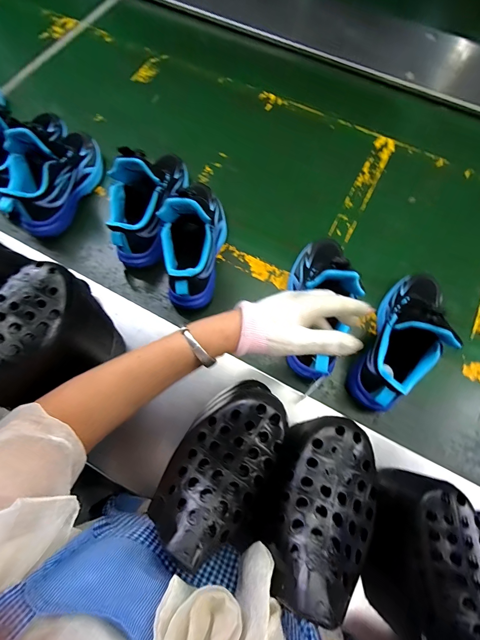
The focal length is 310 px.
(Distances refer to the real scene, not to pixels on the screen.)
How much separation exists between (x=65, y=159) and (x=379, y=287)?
62.9cm

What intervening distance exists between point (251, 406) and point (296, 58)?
89.0 cm

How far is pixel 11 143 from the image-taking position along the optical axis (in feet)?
1.655

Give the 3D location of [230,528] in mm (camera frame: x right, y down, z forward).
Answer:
(-7, 168, 248)

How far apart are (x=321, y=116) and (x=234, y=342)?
26.86 inches

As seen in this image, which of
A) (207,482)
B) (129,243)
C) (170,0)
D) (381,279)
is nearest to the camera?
(207,482)

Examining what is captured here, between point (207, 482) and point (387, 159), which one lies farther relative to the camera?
point (387, 159)

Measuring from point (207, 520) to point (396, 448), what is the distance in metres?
0.391

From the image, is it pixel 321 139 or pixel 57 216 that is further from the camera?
pixel 321 139

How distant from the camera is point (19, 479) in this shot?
235 mm

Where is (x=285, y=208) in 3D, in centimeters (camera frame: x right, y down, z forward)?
(10.4, -25.3, 70.2)

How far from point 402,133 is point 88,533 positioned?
0.890 metres

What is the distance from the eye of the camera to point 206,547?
9.16 inches

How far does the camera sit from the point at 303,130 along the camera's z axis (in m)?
0.709

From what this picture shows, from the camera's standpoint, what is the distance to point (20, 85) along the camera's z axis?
69.0cm

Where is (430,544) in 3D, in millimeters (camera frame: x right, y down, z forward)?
(197, 232, 319)

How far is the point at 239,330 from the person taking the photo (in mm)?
295

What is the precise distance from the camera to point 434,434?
0.517 meters

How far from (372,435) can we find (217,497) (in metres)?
0.364

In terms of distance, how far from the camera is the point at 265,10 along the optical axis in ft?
2.973

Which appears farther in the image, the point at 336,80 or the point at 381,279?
the point at 336,80

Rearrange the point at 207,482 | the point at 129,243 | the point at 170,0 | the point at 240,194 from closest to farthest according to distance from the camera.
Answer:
1. the point at 207,482
2. the point at 129,243
3. the point at 240,194
4. the point at 170,0

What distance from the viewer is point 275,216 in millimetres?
707
